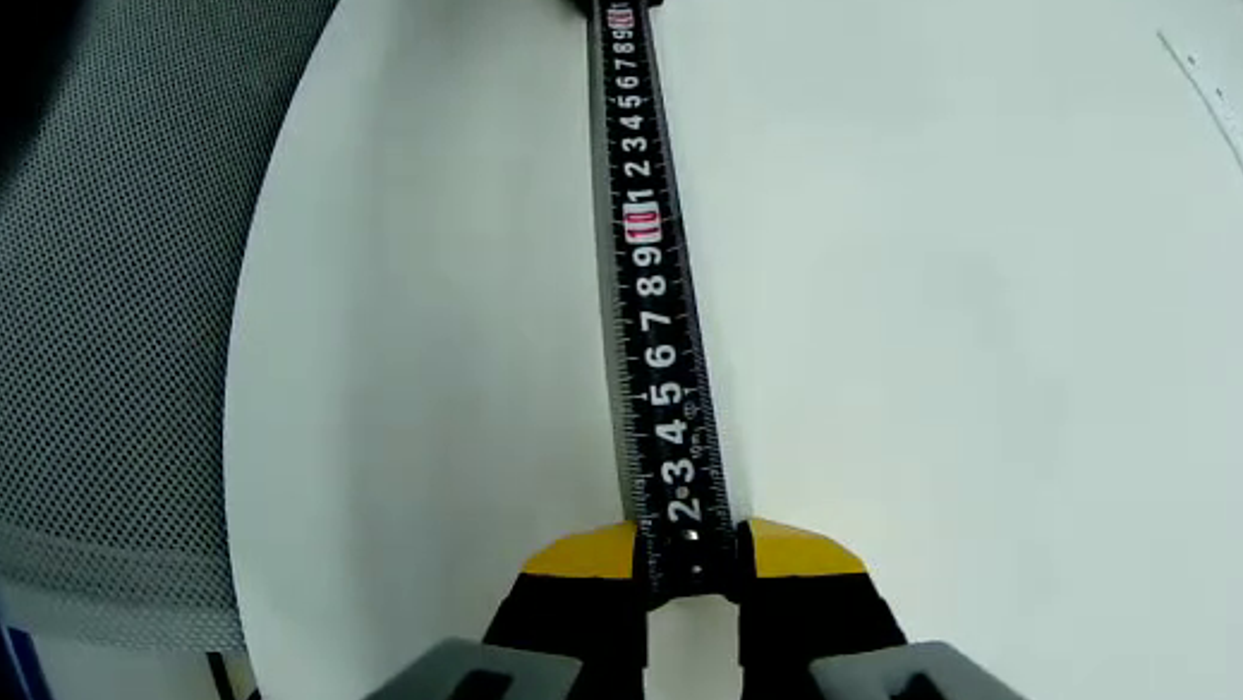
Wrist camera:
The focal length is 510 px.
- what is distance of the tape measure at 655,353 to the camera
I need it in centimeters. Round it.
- 13 cm.
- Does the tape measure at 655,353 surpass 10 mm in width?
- Yes.
